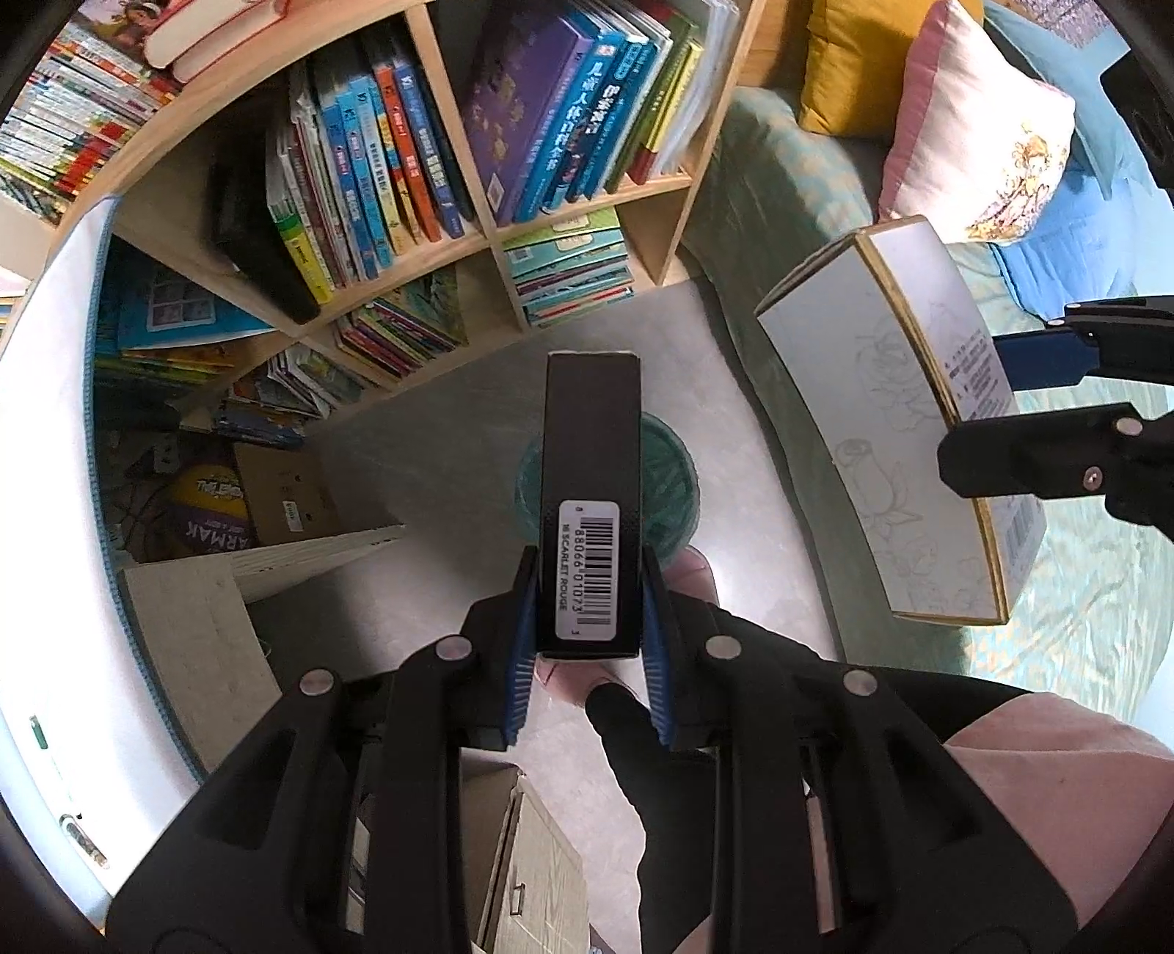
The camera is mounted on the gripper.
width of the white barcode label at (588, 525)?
1.3 centimetres

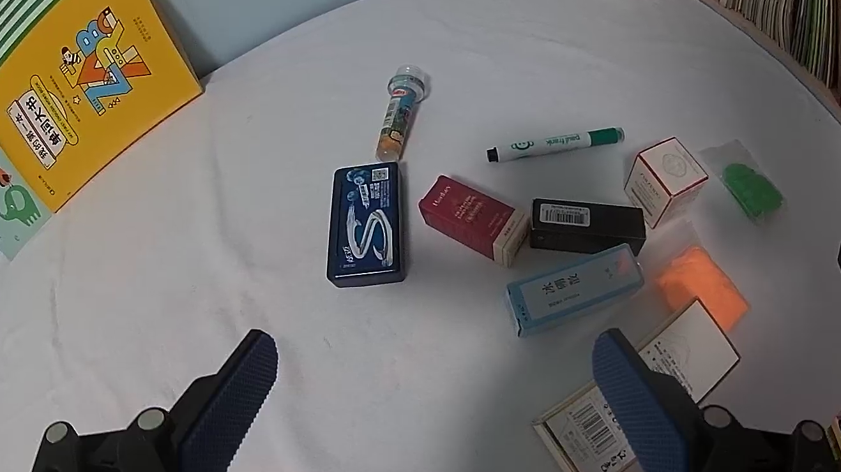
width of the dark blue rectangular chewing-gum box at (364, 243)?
4.9 centimetres

